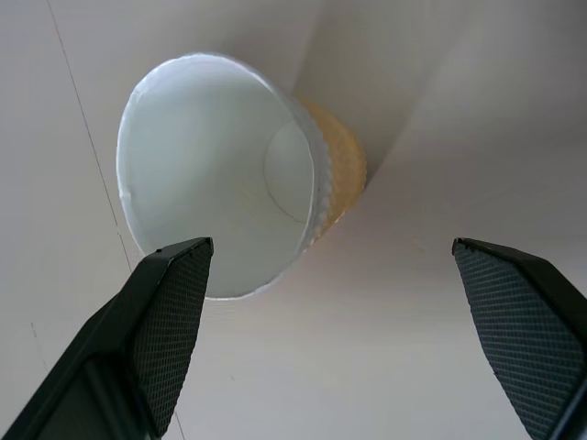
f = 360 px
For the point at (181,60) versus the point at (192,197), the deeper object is the point at (192,197).
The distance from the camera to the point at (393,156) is 17.0 cm.
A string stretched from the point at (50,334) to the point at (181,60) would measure 36.4 cm.
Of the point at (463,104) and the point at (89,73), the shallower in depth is the point at (463,104).
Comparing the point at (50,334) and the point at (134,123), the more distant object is the point at (50,334).
